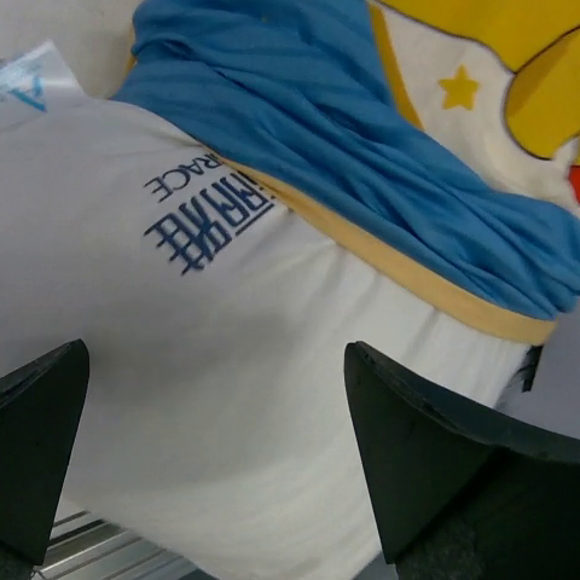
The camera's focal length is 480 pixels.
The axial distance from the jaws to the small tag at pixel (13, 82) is 7.6 inches.
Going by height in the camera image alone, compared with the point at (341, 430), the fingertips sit higher.
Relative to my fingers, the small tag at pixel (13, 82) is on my left.
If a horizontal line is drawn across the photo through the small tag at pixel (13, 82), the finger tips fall below it.
